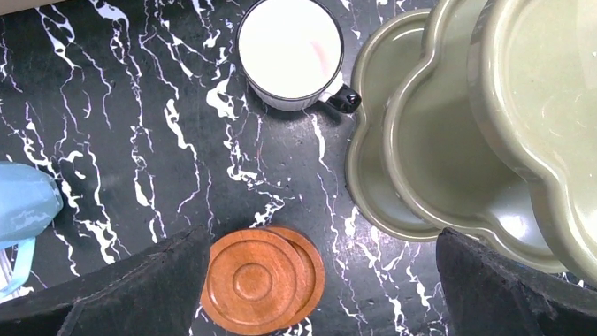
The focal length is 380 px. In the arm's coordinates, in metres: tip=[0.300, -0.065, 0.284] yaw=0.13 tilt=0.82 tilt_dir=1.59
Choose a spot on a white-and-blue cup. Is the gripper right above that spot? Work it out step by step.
White-and-blue cup: at (10, 194)
Where the gripper would land: (295, 185)
Gap right in the picture ≈ -0.235 m
Gap up in the picture ≈ -0.002 m
Picture right, in the arm's axes = (cos(yaw), sin(yaw)) = (cos(0.13), sin(0.13)) = (0.992, 0.130)
Picture up, in the arm's axes = (-sin(yaw), cos(yaw)) = (-0.130, 0.992)
Move = gap right × picture right + gap up × picture up = -0.235 × (0.992, 0.130) + (-0.002) × (-0.130, 0.992) = (-0.233, -0.033) m
Goal = tip + move = (0.300, -0.065) + (-0.233, -0.033) = (0.067, -0.098) m
Length of the move = √((-0.233)² + (-0.033)²) = 0.235 m
Lined up (within 0.02 m)? 0.235 ≥ 0.02, so no
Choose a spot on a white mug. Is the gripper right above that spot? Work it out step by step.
White mug: at (291, 42)
Where the gripper would land: (295, 185)
Gap right in the picture ≈ -0.007 m
Gap up in the picture ≈ 0.123 m
Picture right, in the arm's axes = (cos(yaw), sin(yaw)) = (cos(0.13), sin(0.13)) = (0.992, 0.130)
Picture up, in the arm's axes = (-sin(yaw), cos(yaw)) = (-0.130, 0.992)
Move = gap right × picture right + gap up × picture up = -0.007 × (0.992, 0.130) + 0.123 × (-0.130, 0.992) = (-0.023, 0.121) m
Goal = tip + move = (0.300, -0.065) + (-0.023, 0.121) = (0.277, 0.056) m
Length of the move = √((-0.023)² + 0.121²) = 0.123 m
Lined up (within 0.02 m)? 0.123 ≥ 0.02, so no
